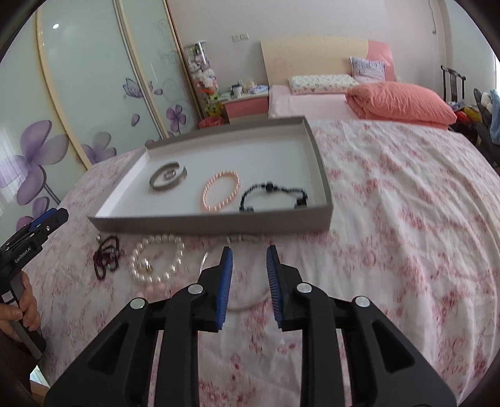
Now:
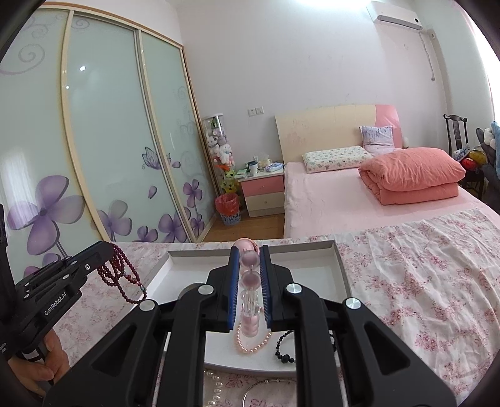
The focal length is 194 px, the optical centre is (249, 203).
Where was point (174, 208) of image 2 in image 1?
[158, 133]
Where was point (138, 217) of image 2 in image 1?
[122, 146]
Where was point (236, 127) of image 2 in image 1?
[219, 52]
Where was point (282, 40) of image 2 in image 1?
out of view
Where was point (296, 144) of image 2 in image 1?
[282, 68]
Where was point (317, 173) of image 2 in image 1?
[302, 95]
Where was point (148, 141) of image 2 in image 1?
[129, 72]
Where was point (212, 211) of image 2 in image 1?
hidden
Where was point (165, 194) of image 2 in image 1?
[148, 120]
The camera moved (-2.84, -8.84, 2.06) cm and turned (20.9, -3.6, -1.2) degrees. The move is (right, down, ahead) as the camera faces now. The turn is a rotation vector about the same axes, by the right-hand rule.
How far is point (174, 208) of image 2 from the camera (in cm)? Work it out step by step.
Match in image 1: (158, 133)
Lens distortion: too large to triangulate
Depth by eye ≈ 158.5 cm
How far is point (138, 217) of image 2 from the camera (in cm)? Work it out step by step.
Match in image 1: (122, 146)
Lens distortion: too large to triangulate
Depth by eye ≈ 117.4 cm
